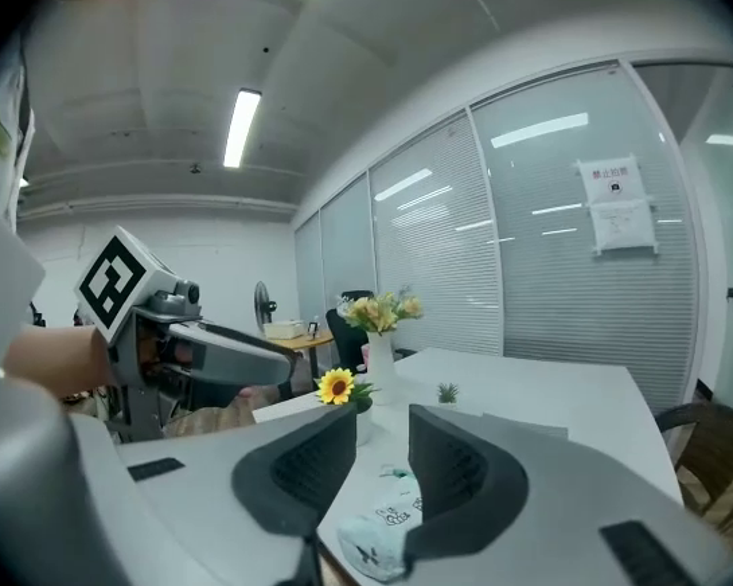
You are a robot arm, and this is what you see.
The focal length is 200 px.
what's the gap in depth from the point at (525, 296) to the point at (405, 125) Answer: approximately 538 millimeters
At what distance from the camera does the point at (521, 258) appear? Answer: approximately 936 millimeters
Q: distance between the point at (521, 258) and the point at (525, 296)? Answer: approximately 211 millimeters
